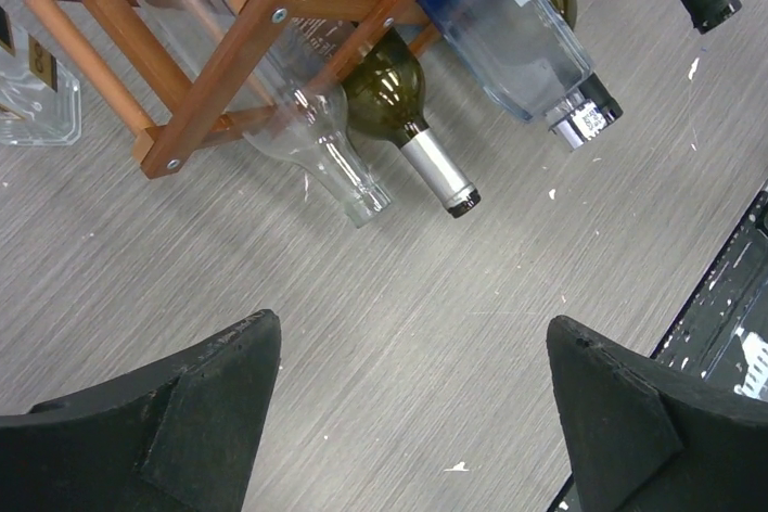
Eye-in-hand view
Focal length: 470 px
Copying the photo's arrangement of the bottle at x=18, y=87 and the black cap at x=472, y=201 onto a shelf, which side would the bottle at x=18, y=87 occupy, left or right?
Options: left | right
Answer:
left
If I poke the right side of the bottle at x=18, y=87, as seen in the image, does it move closer to the black cap at x=472, y=201?
Options: yes | no
Answer:
no
